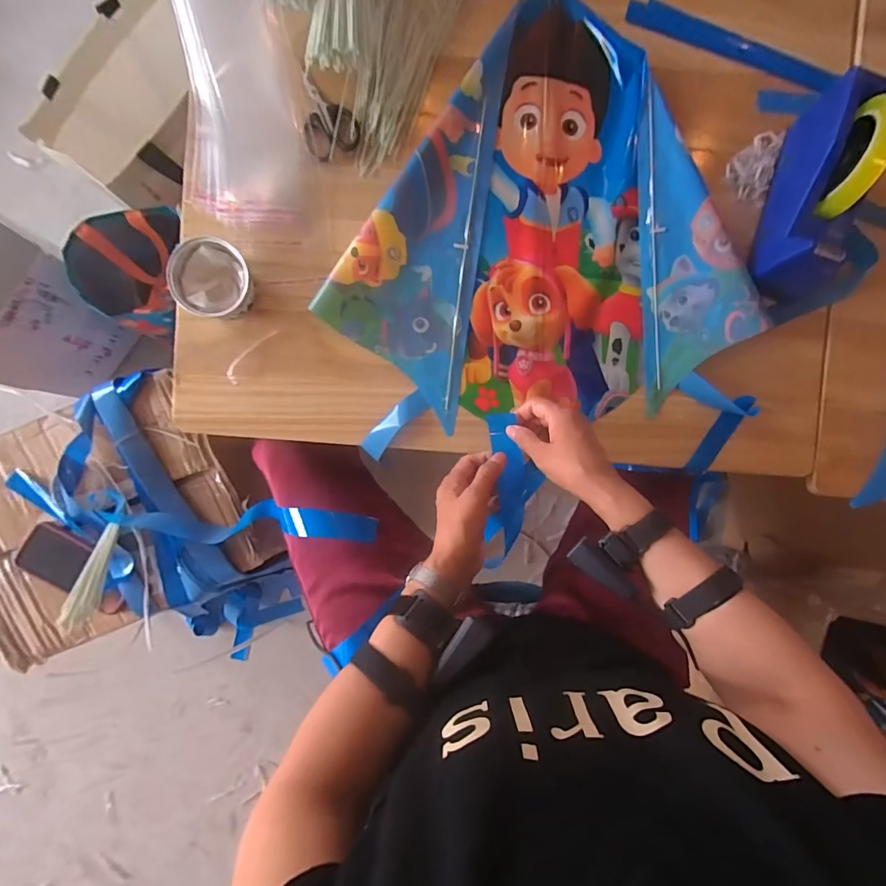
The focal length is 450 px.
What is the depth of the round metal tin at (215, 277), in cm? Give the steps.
Edges: (166, 277), (251, 277)
True size ≈ 9.5 cm
Size in the image = 251 − 166 = 85 px
Depth = focal length × true size / size in the image = 450 × 9.5 / 85 = 50.3 cm
